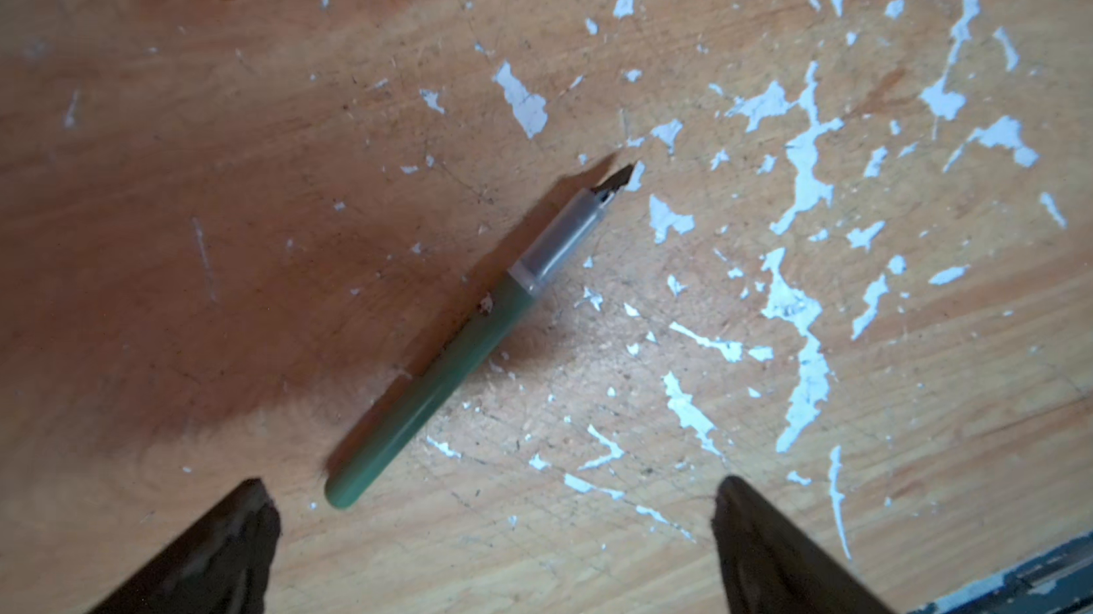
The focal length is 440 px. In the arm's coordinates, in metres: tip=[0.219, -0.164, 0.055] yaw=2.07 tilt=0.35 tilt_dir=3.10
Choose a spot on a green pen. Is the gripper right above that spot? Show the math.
Green pen: at (447, 360)
Where the gripper would land: (460, 403)
Error right in the picture ≈ -0.004 m
Error up in the picture ≈ 0.017 m
Picture right, in the arm's axes = (cos(yaw), sin(yaw)) = (cos(2.07), sin(2.07)) = (-0.479, 0.878)
Picture up, in the arm's axes = (-sin(yaw), cos(yaw)) = (-0.878, -0.479)
Move = error right × picture right + error up × picture up = -0.004 × (-0.479, 0.878) + 0.017 × (-0.878, -0.479) = (-0.013, -0.012) m
New position = tip + move = (0.219, -0.164) + (-0.013, -0.012) = (0.206, -0.176) m
Distance to move = √((-0.013)² + (-0.012)²) = 0.018 m
Lined up (within 0.02 m)? 0.018 < 0.02, so yes
